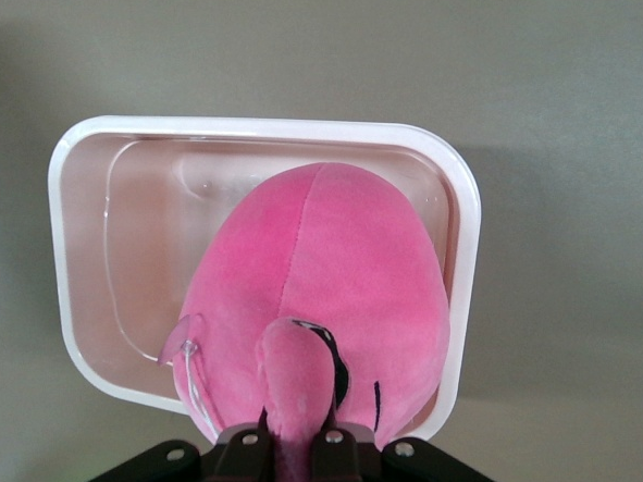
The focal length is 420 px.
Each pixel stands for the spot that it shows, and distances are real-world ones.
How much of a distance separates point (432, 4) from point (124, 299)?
395mm

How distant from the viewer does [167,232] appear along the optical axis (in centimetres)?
45.7

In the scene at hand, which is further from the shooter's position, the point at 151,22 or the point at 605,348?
the point at 151,22

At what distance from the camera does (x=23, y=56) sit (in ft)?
1.587

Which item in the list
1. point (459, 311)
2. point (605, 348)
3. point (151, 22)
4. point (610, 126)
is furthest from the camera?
point (151, 22)

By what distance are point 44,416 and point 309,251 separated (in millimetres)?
607

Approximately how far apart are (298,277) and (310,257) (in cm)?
1.2

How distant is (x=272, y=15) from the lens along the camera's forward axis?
406mm

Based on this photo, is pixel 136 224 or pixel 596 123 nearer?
pixel 596 123

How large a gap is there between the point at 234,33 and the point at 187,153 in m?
0.128

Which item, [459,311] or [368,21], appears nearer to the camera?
[459,311]

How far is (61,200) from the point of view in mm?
345

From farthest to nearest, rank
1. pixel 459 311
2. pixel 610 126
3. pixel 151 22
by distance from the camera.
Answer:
pixel 151 22, pixel 610 126, pixel 459 311

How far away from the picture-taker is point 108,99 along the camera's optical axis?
46.7 cm

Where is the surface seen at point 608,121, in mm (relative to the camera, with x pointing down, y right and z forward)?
(-102, 244, 351)

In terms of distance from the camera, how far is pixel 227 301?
17.3 centimetres

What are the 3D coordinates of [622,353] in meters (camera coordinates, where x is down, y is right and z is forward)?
(0.105, 0.281, 0.381)

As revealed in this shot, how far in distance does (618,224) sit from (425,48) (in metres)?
0.232

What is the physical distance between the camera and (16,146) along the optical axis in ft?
1.673

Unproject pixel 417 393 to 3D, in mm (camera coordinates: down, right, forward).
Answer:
(64, 40, 175)

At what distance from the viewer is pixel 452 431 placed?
438 mm

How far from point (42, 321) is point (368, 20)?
53.8 centimetres

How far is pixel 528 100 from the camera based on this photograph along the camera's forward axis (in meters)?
0.365
